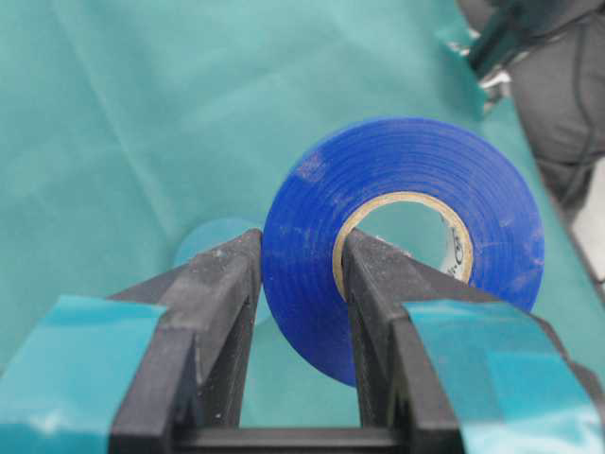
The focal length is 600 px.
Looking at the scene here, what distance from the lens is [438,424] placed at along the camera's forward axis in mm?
69

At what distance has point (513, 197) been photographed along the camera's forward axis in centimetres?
14.6

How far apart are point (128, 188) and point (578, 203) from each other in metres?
0.583

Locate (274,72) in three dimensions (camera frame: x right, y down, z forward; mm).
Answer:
(-13, -100, 401)

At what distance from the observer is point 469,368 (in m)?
0.079

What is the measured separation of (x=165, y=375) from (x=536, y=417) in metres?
0.045

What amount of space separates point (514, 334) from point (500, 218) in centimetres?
6.5

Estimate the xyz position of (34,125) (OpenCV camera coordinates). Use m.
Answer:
(-0.176, -0.066, 0.408)

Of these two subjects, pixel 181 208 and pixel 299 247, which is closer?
pixel 299 247

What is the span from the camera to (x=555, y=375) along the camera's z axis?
7.6 centimetres

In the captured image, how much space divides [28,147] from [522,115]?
50.7 centimetres

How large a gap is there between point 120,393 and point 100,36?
384mm

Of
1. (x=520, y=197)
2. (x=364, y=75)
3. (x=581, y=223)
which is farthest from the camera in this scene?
(x=581, y=223)

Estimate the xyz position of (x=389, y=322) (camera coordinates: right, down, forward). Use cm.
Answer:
(1.5, 1.5, 9.1)

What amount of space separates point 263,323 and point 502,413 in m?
0.330

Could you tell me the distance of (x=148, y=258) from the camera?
1.311 ft

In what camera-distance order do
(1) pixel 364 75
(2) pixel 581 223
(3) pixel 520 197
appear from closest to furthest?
1. (3) pixel 520 197
2. (1) pixel 364 75
3. (2) pixel 581 223

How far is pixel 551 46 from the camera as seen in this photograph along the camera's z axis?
675mm

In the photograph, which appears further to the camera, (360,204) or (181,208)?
(181,208)

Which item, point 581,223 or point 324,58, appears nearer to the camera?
point 324,58

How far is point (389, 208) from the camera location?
0.392 meters

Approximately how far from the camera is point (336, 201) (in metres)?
0.148

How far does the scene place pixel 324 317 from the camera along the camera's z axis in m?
0.154
